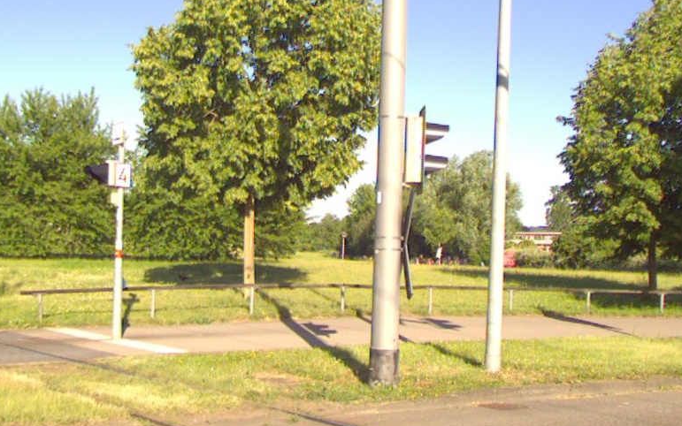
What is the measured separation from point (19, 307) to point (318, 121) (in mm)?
7836

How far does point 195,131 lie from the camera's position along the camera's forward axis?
2086 centimetres

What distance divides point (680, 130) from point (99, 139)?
101ft

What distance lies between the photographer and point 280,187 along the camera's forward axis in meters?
23.0

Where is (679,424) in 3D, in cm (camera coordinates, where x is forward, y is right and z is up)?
(875, 315, -194)

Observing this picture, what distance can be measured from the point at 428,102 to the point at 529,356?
4.05m

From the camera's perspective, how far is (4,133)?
164 ft

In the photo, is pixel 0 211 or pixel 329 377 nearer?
pixel 329 377

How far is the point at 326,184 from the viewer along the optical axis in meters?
20.5

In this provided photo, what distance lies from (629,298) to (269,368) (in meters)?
17.3

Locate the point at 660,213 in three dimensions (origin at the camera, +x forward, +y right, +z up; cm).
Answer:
(2483, 833, -5)

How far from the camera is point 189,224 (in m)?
46.1

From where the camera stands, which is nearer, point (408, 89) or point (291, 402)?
point (291, 402)

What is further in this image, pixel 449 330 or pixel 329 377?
pixel 449 330

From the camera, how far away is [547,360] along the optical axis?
40.6 feet

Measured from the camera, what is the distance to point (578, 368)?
38.6ft

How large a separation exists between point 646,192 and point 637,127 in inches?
73.4

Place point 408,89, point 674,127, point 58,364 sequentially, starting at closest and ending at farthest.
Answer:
point 408,89 → point 58,364 → point 674,127

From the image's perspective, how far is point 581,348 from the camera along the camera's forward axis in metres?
14.4

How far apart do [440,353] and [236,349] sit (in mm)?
2933

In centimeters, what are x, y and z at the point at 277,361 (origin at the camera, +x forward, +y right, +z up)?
(1177, -87, -192)

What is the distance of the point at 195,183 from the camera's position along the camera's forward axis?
2073cm

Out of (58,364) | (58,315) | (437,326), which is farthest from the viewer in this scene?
(437,326)
